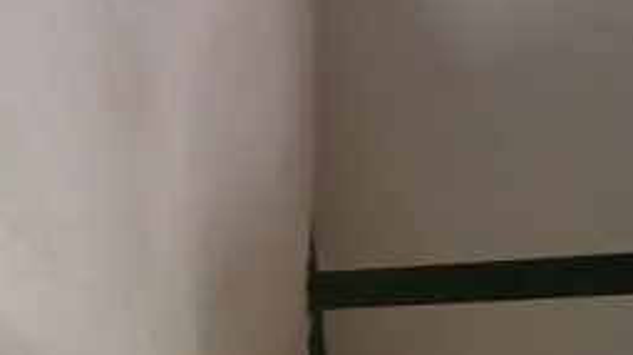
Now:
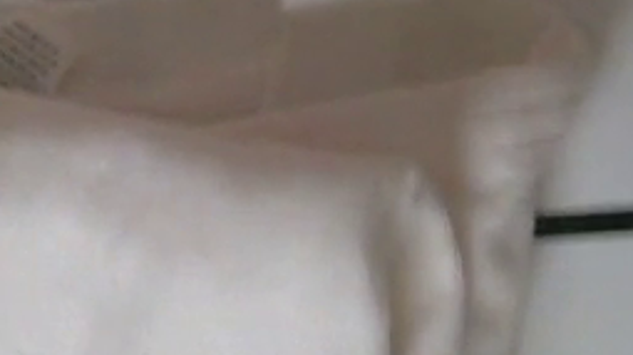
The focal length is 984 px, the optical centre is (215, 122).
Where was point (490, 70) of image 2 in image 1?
out of view
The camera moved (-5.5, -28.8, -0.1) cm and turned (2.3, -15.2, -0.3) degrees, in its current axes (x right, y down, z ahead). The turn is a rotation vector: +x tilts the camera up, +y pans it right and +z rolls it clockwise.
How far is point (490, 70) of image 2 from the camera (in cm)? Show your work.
Same point in image 1: out of view, so can't triangulate
Depth by eye ≈ 15.7 cm
